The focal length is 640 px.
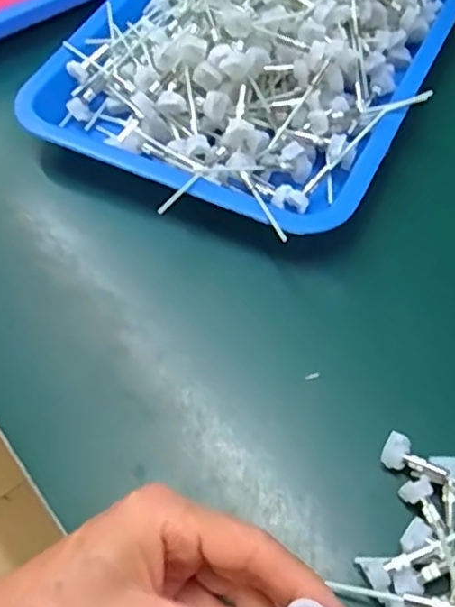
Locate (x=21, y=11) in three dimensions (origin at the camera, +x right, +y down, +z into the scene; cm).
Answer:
(-17.2, -24.4, 54.6)

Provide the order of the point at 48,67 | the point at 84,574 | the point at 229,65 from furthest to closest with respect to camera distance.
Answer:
1. the point at 48,67
2. the point at 229,65
3. the point at 84,574

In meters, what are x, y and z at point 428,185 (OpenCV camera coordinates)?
(0.152, -0.089, 0.475)

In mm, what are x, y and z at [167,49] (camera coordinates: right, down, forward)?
(-41, -174, 441)

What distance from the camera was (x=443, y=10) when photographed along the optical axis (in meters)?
0.505

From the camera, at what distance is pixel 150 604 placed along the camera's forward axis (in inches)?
8.96

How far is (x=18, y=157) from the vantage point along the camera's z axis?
49.6cm

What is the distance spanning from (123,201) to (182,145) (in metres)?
0.058

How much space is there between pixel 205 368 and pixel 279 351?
0.047 meters

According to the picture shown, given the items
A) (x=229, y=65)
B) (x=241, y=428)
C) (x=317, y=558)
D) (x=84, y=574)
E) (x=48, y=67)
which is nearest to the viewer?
(x=84, y=574)

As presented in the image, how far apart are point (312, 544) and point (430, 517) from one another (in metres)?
0.063

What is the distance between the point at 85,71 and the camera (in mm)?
494

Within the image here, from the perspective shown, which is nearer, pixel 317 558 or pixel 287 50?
pixel 317 558

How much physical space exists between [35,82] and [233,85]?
0.496 feet

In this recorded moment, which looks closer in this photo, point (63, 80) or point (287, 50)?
point (287, 50)

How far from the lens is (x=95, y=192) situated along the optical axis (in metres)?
0.471

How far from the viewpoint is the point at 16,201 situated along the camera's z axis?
1.585 ft

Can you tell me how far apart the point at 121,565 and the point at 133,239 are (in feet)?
0.834

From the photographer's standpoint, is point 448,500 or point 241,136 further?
point 241,136

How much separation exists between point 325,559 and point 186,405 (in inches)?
4.57

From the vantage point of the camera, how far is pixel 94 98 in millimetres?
495

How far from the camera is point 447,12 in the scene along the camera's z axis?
1.653 ft

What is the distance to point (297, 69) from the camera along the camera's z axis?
0.445 metres
